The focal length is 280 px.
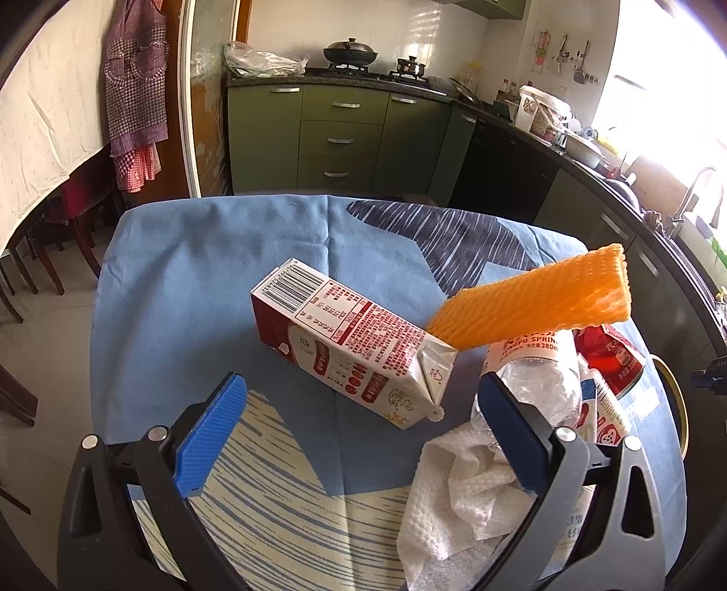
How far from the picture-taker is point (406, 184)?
1.730 metres

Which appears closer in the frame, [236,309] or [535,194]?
[236,309]

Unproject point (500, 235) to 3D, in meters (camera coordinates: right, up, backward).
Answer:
(0.164, 0.073, -0.294)

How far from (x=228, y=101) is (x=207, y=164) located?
0.416m

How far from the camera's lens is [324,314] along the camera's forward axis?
0.141 m

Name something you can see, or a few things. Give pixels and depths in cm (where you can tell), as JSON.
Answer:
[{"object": "orange foam net", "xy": [536, 295]}, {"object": "clear plastic bottle", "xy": [536, 364]}, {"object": "red-and-white milk carton", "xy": [345, 336], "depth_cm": 13.5}, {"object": "red can", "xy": [614, 355]}, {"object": "crumpled paper towel", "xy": [458, 491], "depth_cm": 12.3}]

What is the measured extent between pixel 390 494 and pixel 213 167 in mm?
1432

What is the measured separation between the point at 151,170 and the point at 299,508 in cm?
117.1

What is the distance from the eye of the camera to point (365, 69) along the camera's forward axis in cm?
128.0

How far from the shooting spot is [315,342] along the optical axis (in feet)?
0.458

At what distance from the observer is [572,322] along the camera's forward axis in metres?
0.108

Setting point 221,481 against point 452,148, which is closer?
point 221,481

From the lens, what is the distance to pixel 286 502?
4.63 inches

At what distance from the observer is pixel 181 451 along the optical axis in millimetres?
58

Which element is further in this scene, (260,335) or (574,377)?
(260,335)

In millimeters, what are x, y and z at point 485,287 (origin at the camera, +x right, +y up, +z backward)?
(82, 7, -173)

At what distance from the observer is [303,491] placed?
0.124 metres

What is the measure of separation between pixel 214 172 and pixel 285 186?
0.501m
